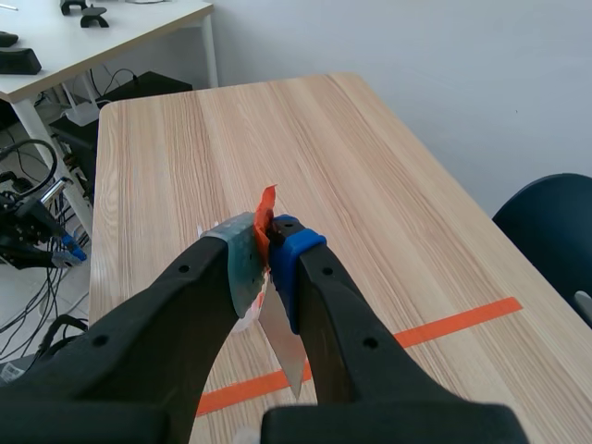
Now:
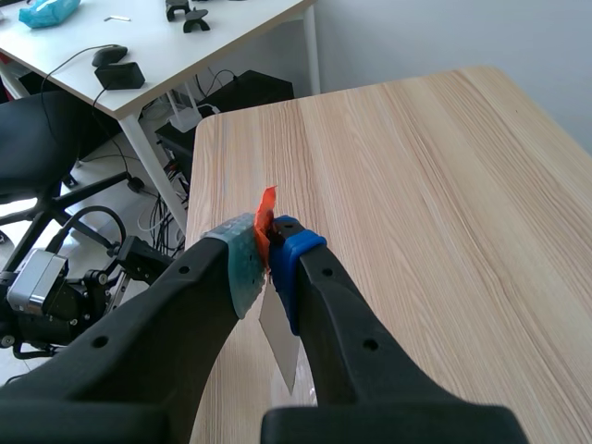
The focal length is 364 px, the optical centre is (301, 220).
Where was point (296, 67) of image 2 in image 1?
[195, 72]
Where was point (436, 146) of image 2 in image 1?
[309, 129]
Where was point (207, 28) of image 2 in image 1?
[106, 25]
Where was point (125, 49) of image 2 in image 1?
[15, 37]
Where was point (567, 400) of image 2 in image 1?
[389, 285]
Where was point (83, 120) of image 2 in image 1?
out of view
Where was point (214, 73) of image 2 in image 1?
[111, 73]
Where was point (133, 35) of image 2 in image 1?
[24, 25]
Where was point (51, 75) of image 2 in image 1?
out of view
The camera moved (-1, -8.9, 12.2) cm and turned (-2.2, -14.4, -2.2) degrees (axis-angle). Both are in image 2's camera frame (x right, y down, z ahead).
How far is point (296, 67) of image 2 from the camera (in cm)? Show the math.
In image 1: (195, 72)
Lens distortion: small
Corrected for the turn = (195, 72) rotated by (2.2, 14.4, 2.2) degrees = (294, 59)
Shift in y = 59 − 67 = -8 px, too small to triangulate
Depth by eye ≈ 128.3 cm
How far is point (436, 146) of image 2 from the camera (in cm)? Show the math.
In image 1: (309, 129)
Lens distortion: small
Corrected for the turn = (309, 129) rotated by (2.2, 14.4, 2.2) degrees = (408, 112)
Shift in y = 112 − 146 = -34 px
Pixels from centre = 112 − 220 = -108 px
Depth = (focal length × move down − pixels from centre × move ahead) ÷ shift = (364 × (-8.9) − (-108) × 12.2) ÷ (-34) = (-3239.6 − (-1317.6)) ÷ (-34) = -1922 ÷ (-34) = 56.5 cm
